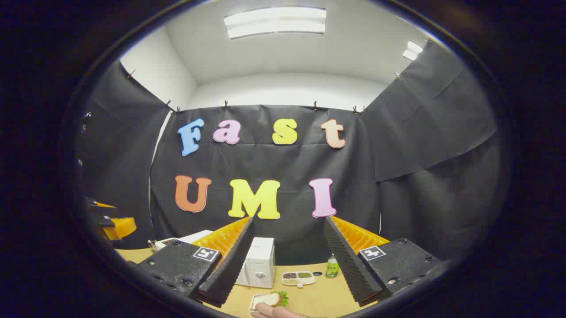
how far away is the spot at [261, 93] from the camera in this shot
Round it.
~169 centimeters
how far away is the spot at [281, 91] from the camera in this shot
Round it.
~170 centimeters
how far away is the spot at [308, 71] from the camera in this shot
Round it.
~189 centimeters
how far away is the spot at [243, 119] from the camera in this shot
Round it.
~110 centimeters
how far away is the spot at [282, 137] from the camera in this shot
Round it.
~106 centimeters
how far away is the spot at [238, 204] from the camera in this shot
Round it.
~88 centimeters
